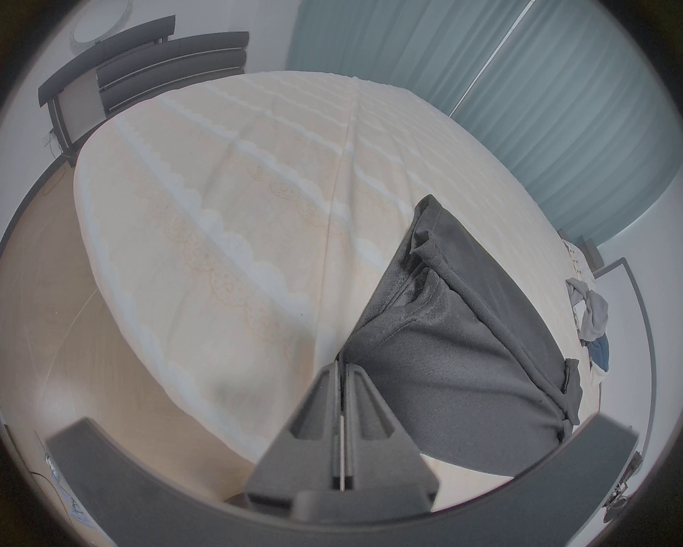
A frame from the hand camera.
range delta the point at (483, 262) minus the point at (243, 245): 6.5 centimeters.
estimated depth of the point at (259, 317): 9.1 centimeters.
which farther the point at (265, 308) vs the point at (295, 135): The point at (295, 135).
